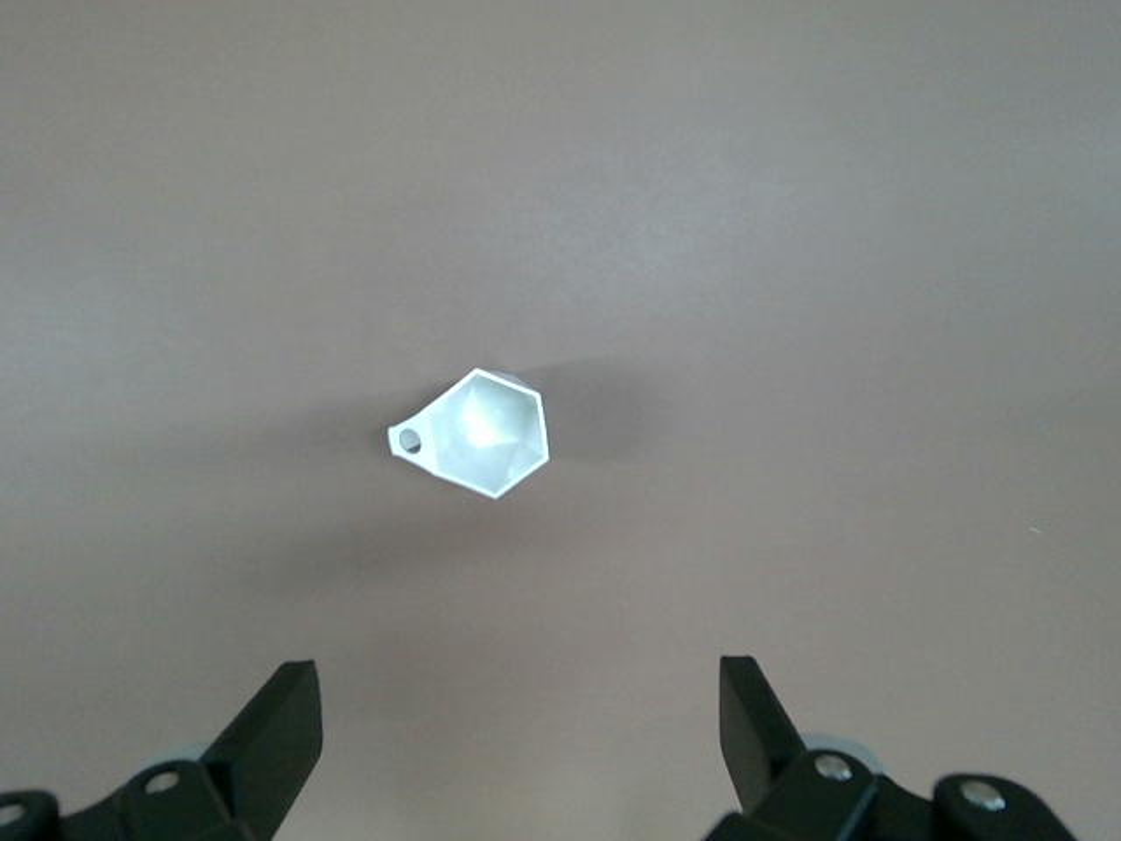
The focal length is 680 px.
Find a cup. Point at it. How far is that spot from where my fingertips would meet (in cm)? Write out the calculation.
Where the fingertips would meet: pixel (520, 670), depth ~ 16.4 cm
Cup: pixel (472, 435), depth ~ 52.5 cm
Forward = object depth - fingertip depth = 52.5 - 16.4 = 36.1 cm
Right of the fingertips ~ -6.1 cm
Down from the fingertips ~ -5.0 cm
Distance = sqrt(forward**2 + right**2 + down**2) = sqrt(36.1**2 + (-6.1)**2 + (-5.0)**2) = 37.0 cm
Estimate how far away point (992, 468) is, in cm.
54.9
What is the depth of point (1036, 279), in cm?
52.3
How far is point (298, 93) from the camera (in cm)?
49.3
